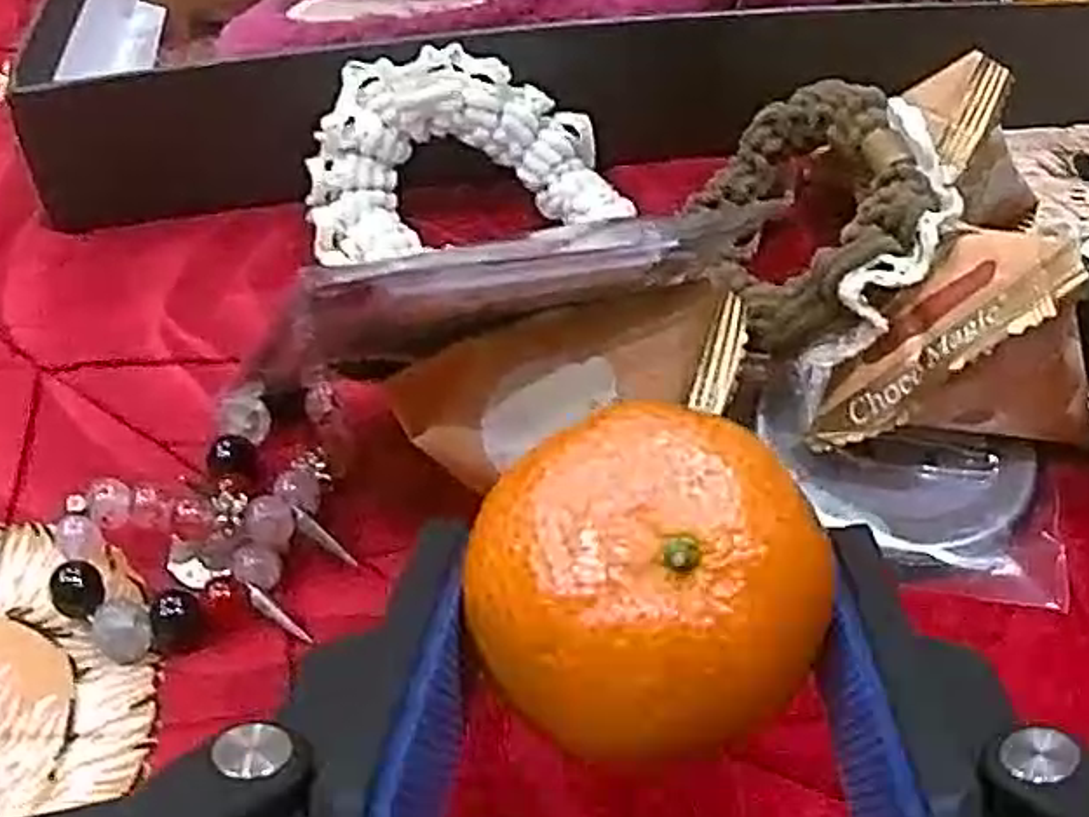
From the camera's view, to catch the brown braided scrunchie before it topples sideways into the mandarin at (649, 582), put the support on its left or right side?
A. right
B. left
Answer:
B
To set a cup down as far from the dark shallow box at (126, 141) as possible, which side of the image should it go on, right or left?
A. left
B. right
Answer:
B
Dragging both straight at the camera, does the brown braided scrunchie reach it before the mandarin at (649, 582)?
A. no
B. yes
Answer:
A
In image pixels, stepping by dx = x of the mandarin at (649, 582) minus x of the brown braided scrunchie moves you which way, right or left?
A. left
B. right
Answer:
A
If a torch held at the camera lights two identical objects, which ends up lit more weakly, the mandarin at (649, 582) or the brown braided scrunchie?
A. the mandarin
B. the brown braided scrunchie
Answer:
B
